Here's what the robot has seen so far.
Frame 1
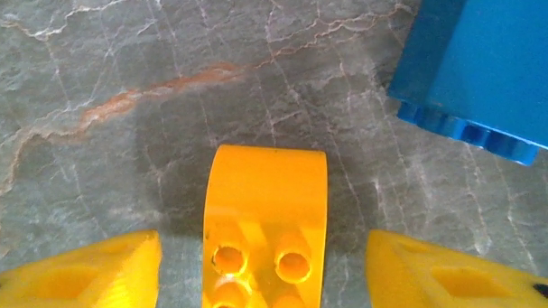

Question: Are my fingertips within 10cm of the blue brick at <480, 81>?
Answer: Yes.

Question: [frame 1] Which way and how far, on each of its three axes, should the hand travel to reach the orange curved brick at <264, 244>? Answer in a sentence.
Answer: Shift 0.0cm left, 0.4cm up and 0.3cm back.

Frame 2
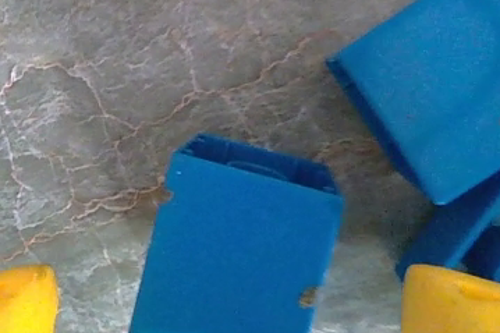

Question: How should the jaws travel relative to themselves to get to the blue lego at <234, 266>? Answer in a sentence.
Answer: The blue lego at <234, 266> is 0.1cm right, 0.2cm up and 0.4cm forward.

